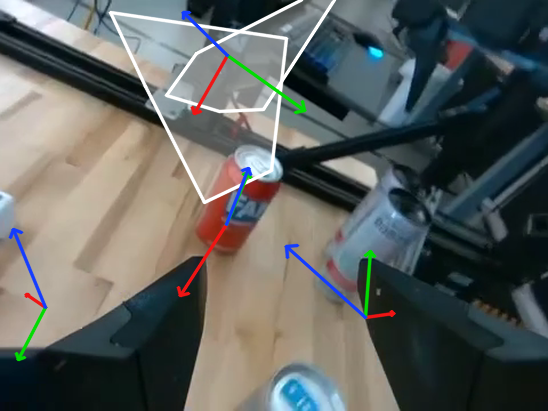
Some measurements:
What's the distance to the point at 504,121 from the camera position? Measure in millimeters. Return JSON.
{"estimate_mm": 500}
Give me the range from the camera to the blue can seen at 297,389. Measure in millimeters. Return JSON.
{"estimate_mm": 220}
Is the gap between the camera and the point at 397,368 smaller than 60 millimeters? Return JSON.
{"estimate": false}
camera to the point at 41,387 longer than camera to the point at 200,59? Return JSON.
{"estimate": false}
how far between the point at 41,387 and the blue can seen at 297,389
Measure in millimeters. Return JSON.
{"estimate_mm": 210}
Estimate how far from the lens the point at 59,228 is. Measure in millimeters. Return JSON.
{"estimate_mm": 363}
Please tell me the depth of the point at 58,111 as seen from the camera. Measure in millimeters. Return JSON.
{"estimate_mm": 478}
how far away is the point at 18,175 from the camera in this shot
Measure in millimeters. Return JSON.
{"estimate_mm": 382}
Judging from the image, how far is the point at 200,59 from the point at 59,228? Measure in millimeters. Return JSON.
{"estimate_mm": 287}
